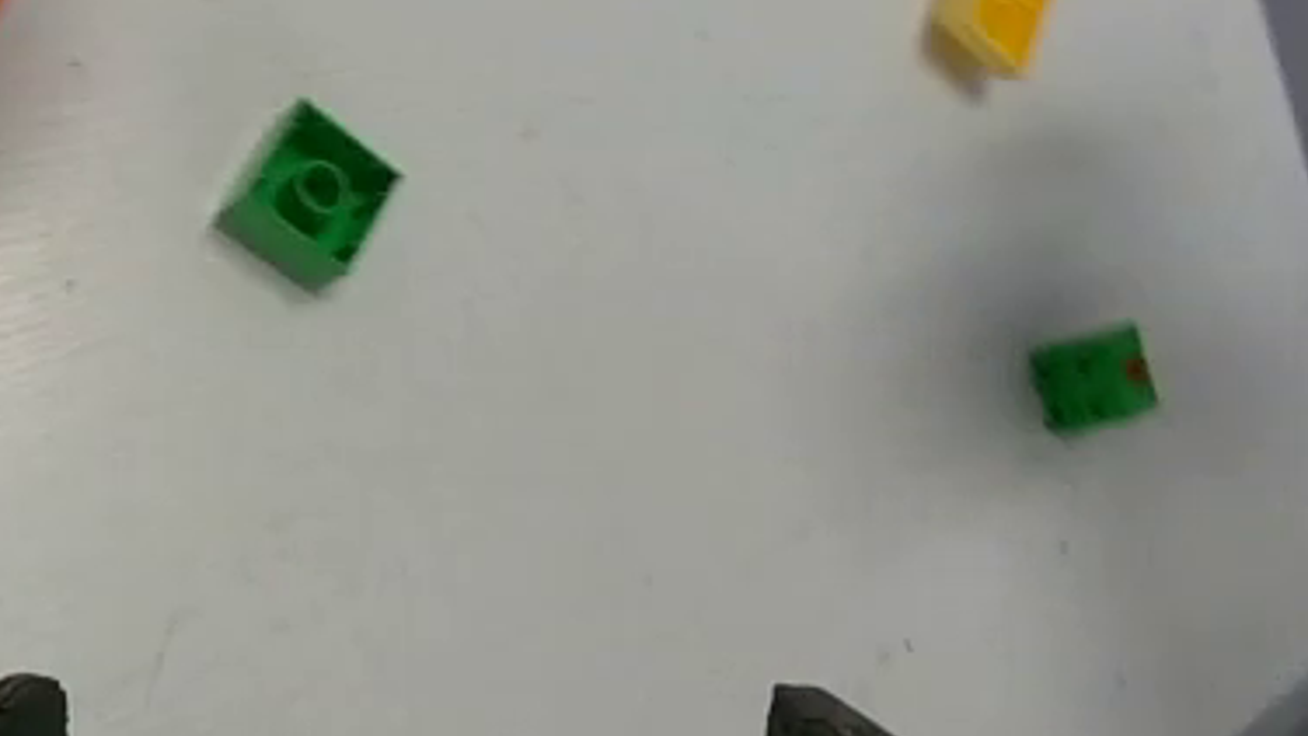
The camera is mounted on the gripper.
Is the green lego seen at 301,211's width under 1.6 cm? Write 1 for yes and 0 for no.
0

In this picture, how far from the camera is the green lego seen at 301,211? Give it in cm.
33.6

